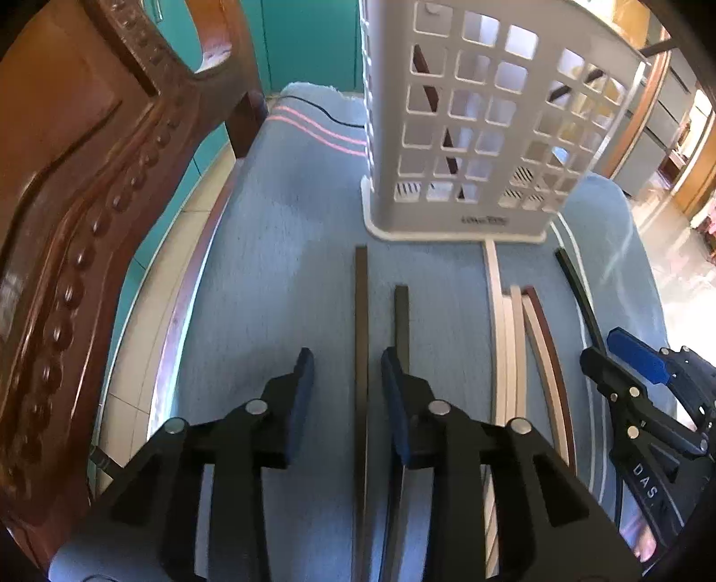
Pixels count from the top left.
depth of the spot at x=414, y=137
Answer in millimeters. I'd estimate 100 millimeters.
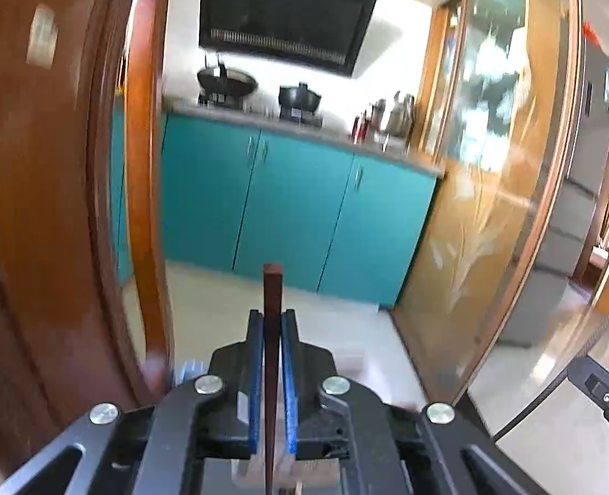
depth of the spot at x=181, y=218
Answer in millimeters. I'd estimate 1462 millimeters.
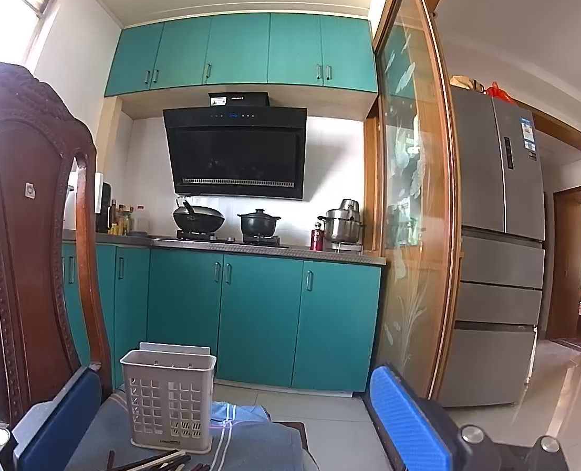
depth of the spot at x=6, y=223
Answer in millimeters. I'd estimate 301 millimeters.
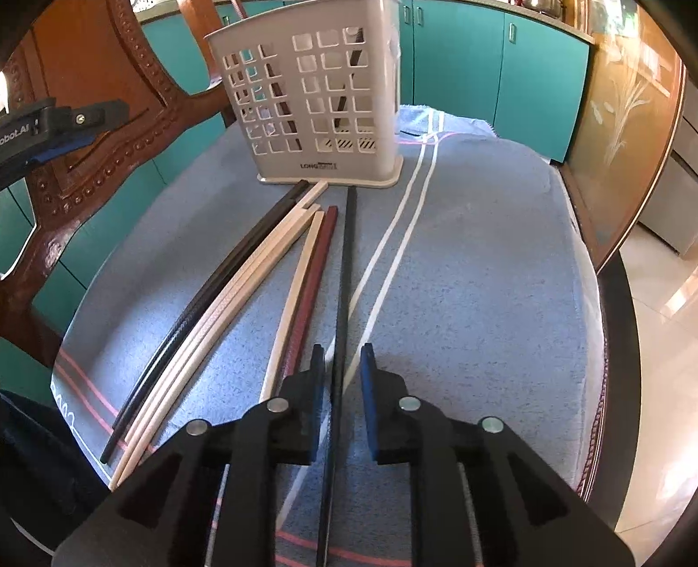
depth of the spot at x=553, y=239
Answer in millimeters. I'd estimate 153 millimeters.
